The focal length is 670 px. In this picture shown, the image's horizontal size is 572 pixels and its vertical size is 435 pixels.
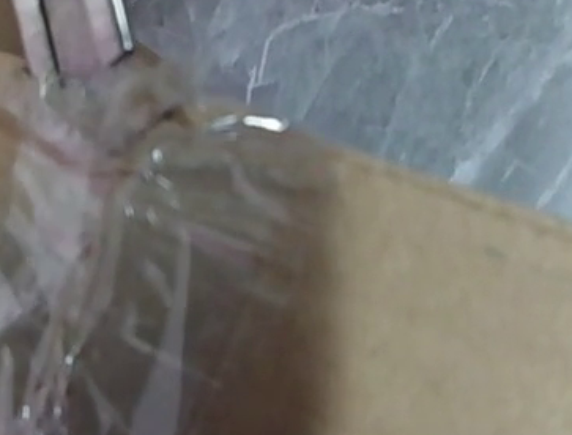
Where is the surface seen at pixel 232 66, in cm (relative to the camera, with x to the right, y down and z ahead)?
(-2.3, -6.5, 28.1)

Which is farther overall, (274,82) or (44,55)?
(274,82)

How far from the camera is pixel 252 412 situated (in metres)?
0.073

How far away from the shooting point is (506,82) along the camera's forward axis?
0.753 feet

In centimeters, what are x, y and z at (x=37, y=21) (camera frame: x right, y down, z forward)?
(-3.5, -2.7, 8.5)

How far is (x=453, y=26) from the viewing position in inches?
9.54

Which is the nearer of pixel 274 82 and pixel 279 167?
pixel 279 167

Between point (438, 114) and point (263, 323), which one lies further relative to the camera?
point (438, 114)

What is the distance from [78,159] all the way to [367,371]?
0.045 meters

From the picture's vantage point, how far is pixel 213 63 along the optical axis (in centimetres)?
28.5

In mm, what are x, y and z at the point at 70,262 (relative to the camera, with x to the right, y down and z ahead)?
(-27, 6, 81)

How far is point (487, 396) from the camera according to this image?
0.065m

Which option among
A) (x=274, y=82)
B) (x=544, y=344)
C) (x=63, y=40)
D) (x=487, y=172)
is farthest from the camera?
(x=274, y=82)

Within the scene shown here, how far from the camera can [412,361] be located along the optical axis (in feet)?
0.225

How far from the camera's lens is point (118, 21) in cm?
8.2

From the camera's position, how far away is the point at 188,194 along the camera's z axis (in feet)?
0.262

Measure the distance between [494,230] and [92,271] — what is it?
0.048 meters

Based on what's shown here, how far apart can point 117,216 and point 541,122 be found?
0.600ft

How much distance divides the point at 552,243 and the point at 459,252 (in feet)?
0.033

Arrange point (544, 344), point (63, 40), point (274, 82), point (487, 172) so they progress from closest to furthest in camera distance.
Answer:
point (544, 344)
point (63, 40)
point (487, 172)
point (274, 82)

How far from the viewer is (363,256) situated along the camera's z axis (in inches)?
2.86

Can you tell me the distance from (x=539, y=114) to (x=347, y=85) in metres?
0.076

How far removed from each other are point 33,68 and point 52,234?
0.024 metres
